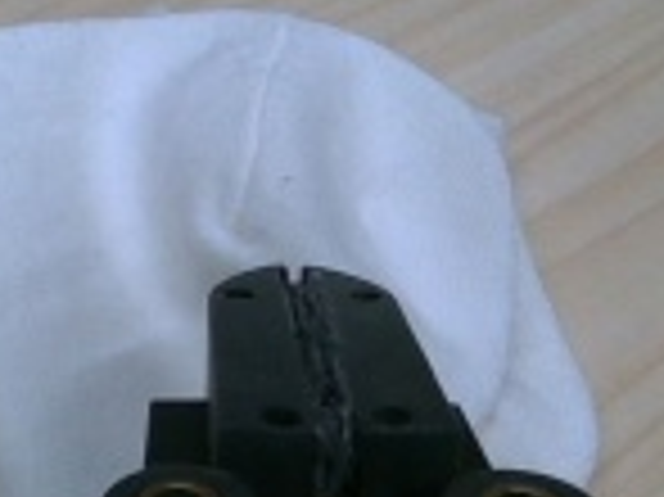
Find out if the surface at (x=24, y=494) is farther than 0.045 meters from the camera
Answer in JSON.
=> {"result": true}
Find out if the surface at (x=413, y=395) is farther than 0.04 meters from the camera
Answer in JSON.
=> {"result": true}
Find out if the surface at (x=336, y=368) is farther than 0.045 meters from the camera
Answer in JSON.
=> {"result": true}
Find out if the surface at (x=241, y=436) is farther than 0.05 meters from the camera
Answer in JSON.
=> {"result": true}
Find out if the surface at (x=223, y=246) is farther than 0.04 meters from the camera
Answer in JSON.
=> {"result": true}
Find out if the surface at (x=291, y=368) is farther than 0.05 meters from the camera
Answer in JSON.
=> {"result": true}
